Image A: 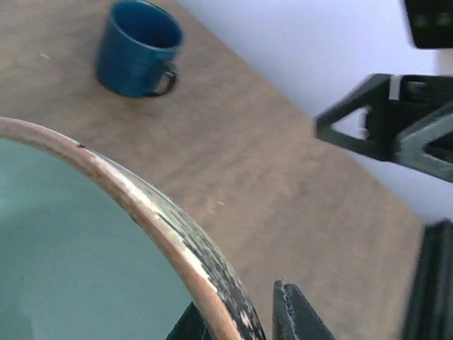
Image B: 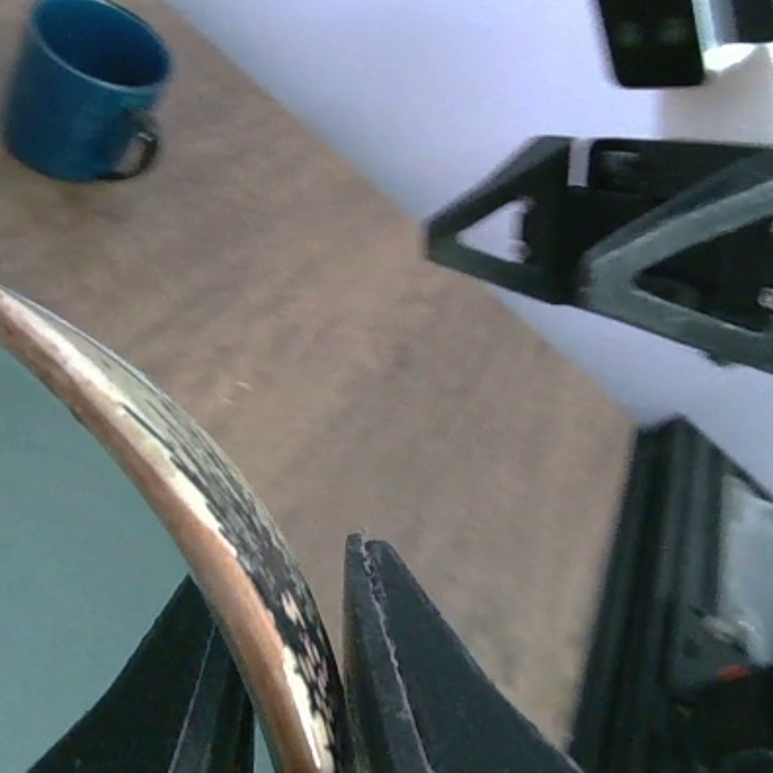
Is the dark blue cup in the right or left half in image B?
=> left
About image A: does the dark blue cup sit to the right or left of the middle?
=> left
